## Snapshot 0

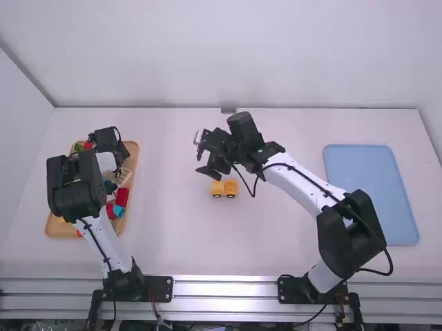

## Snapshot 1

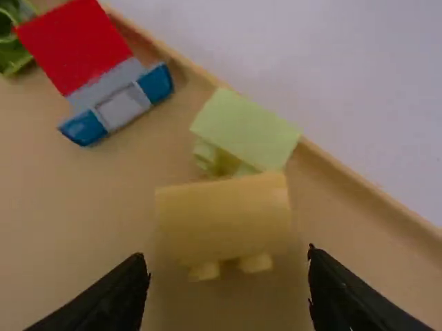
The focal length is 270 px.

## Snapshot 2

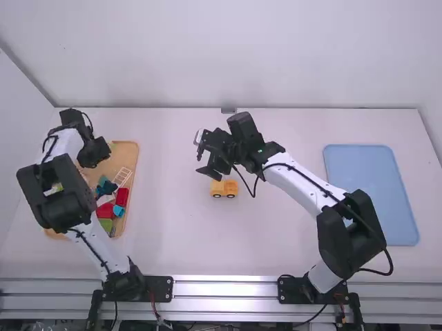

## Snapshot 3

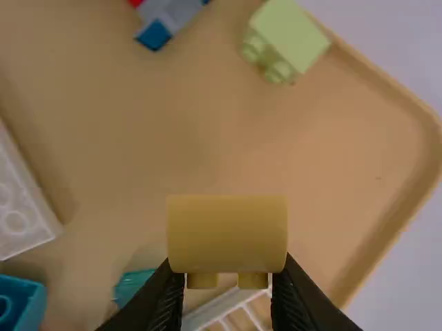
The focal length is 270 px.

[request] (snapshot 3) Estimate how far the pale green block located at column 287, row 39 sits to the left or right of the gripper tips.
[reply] Right by 2.6 centimeters
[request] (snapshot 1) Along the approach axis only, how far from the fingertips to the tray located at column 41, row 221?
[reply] Around 1.8 centimeters
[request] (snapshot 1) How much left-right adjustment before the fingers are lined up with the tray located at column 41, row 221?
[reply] Left by 7.6 centimeters
